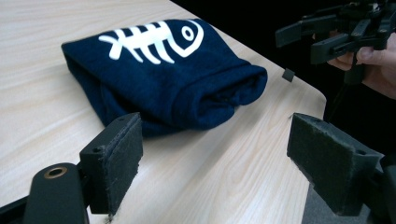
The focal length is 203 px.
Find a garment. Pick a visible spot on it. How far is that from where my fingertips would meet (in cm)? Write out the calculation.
Where the fingertips would meet: pixel (216, 123), depth ≈ 11.2 cm
Garment: pixel (167, 74), depth ≈ 20.4 cm
Forward = object depth - fingertip depth = 20.4 - 11.2 = 9.2 cm
Right of the fingertips ≈ -4.0 cm
Down from the fingertips ≈ -4.4 cm
Total distance = √(forward² + right² + down²) = √(9.2² + (-4.0)² + (-4.4)²) = 11.0 cm
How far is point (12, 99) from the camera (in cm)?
18.1
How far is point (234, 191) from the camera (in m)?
0.186
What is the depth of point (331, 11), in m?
0.291
